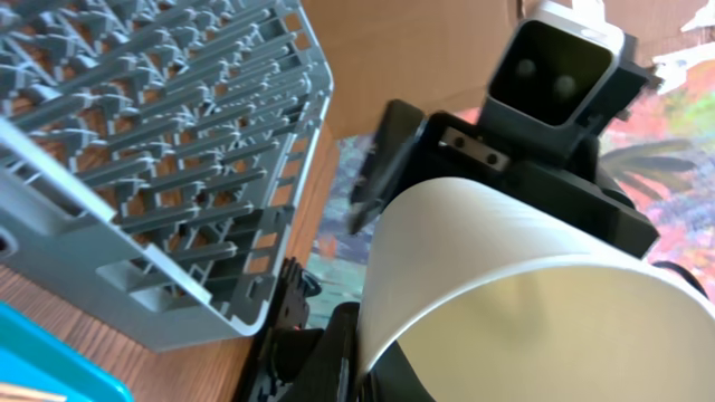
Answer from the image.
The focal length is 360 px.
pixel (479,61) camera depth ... 71.3 cm
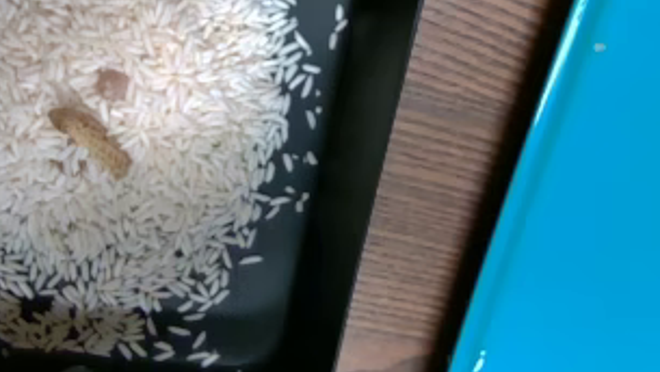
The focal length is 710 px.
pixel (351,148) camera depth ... 20.7 cm
